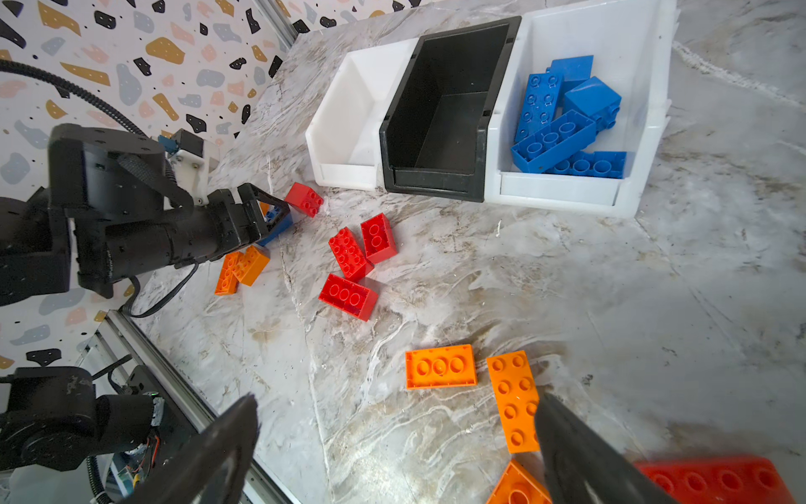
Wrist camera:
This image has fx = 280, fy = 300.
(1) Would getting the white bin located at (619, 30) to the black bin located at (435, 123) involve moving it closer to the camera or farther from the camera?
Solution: farther
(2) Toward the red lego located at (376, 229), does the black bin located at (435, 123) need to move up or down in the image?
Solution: down
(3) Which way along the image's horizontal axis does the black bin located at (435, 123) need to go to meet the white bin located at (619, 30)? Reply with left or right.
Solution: right
